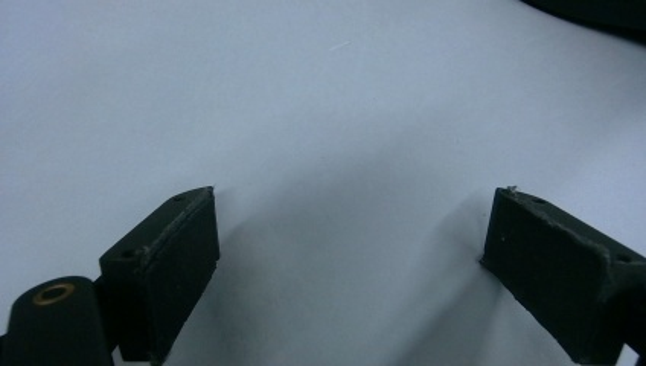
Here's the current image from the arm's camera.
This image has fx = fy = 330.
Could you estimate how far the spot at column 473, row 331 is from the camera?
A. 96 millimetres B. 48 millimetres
A.
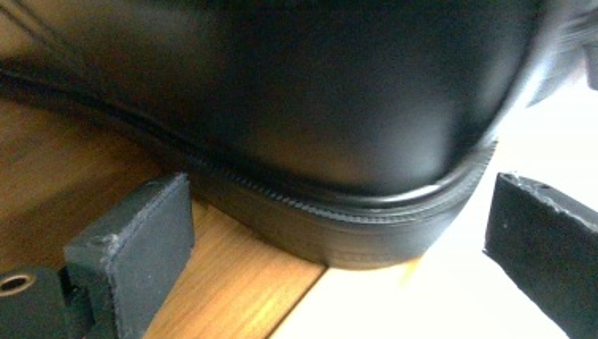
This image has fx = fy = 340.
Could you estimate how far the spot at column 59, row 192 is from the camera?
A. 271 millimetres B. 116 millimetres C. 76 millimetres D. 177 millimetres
B.
